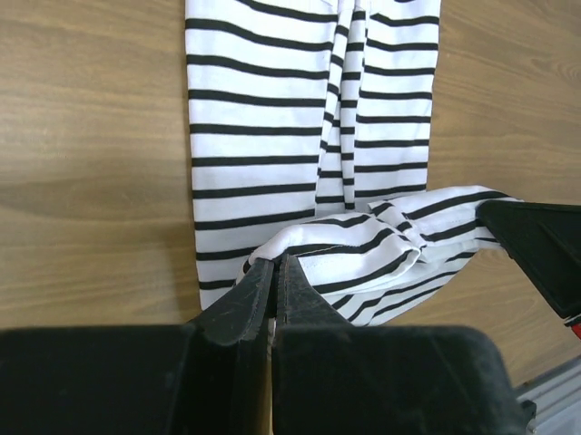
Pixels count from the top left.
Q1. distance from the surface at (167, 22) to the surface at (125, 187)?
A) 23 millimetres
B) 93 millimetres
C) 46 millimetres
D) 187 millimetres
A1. B

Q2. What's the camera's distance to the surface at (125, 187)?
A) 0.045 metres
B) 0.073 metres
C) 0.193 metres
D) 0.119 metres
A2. C

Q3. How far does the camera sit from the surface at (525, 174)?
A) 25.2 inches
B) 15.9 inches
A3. B

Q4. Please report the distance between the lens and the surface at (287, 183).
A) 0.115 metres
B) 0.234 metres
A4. B

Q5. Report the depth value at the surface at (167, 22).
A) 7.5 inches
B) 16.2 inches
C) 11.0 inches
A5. A

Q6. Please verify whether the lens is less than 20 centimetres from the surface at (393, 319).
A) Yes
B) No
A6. B

